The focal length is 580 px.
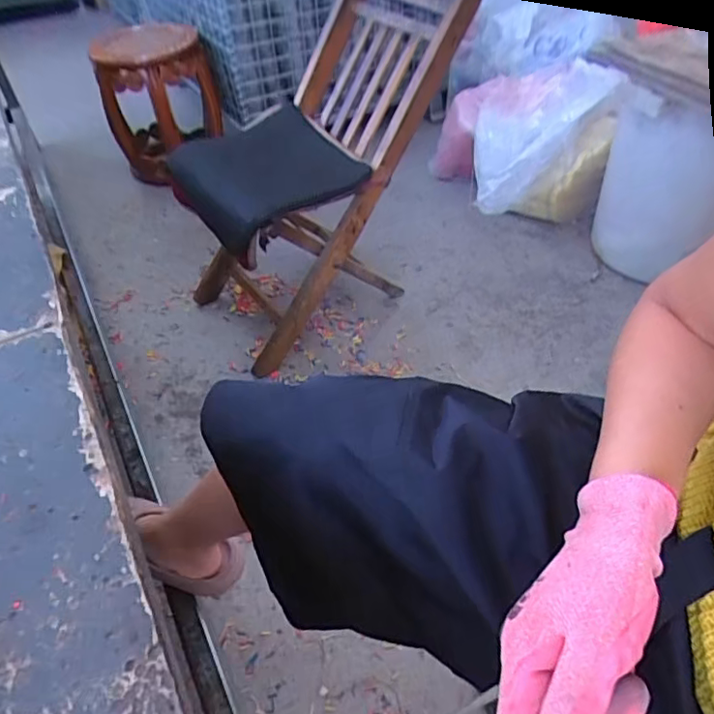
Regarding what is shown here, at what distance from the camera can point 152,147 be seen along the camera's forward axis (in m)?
1.765

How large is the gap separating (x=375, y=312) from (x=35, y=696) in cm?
104.7

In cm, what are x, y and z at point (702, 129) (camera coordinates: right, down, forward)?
(65.4, -43.1, 109.2)

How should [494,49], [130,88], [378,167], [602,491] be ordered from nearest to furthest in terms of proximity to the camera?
1. [602,491]
2. [378,167]
3. [130,88]
4. [494,49]

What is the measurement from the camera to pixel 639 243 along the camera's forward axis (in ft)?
4.109

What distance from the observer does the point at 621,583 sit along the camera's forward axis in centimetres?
27.0

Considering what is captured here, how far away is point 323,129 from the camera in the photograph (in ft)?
3.797

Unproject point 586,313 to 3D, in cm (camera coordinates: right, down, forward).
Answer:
(51.2, -9.6, 128.7)

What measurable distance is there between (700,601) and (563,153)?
1261 mm

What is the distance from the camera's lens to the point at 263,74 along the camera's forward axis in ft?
4.783

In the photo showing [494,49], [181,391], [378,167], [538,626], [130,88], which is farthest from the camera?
[494,49]

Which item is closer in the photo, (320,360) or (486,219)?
(320,360)

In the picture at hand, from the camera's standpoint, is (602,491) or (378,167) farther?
(378,167)

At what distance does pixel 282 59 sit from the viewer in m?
1.440

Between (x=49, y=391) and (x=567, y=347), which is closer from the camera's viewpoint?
(x=49, y=391)

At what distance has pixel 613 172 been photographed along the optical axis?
127.4 centimetres

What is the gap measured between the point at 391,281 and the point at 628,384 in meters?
1.016

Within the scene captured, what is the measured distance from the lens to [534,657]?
0.271 m

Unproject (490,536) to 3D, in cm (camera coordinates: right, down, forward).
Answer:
(10.0, 13.4, 43.0)

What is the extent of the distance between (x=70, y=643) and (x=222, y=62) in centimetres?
151.0

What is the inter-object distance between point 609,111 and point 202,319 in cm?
107.9

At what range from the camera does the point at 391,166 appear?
42.96 inches

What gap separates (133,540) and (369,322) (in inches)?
37.08
